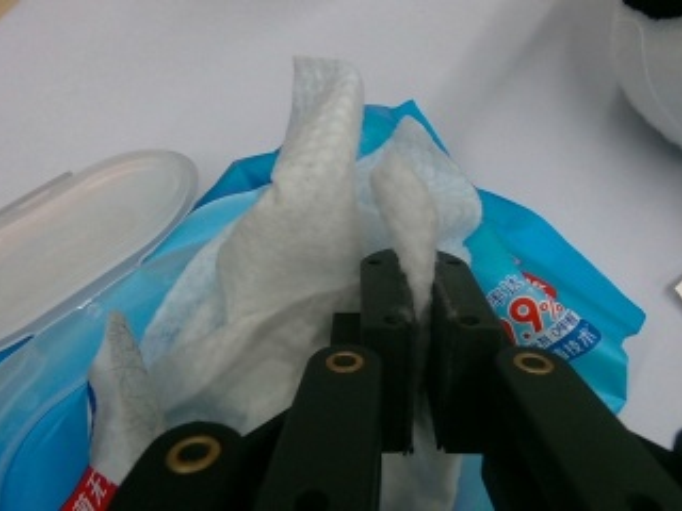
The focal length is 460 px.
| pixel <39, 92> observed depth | 0.234 metres. |
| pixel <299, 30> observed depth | 0.230 metres. |
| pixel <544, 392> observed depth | 0.061 metres. |
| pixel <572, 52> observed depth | 0.208 metres. |
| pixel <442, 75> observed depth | 0.211 metres. |
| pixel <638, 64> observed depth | 0.157 metres. |
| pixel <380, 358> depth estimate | 0.076 metres. |
